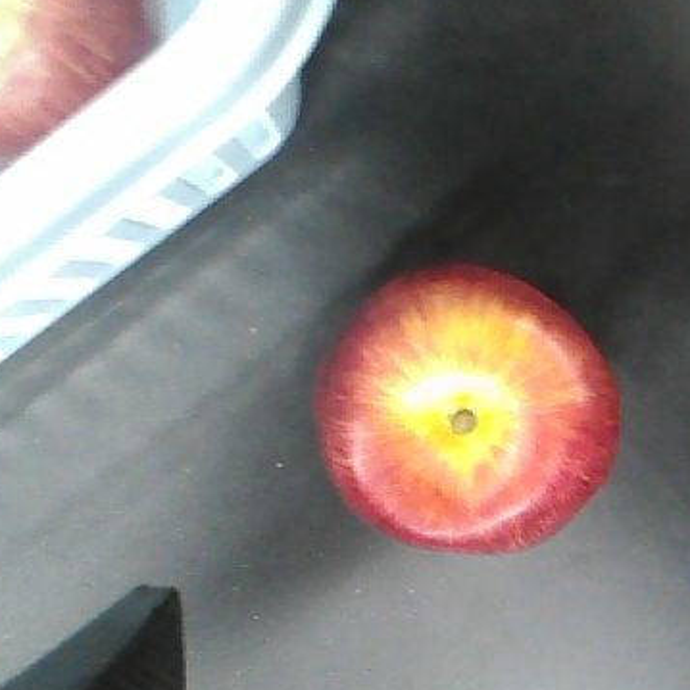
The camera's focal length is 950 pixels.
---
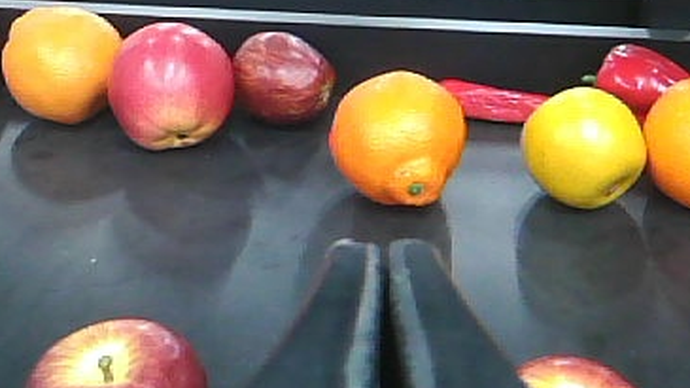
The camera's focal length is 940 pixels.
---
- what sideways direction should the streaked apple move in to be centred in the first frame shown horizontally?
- Left
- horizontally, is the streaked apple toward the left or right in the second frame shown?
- Left
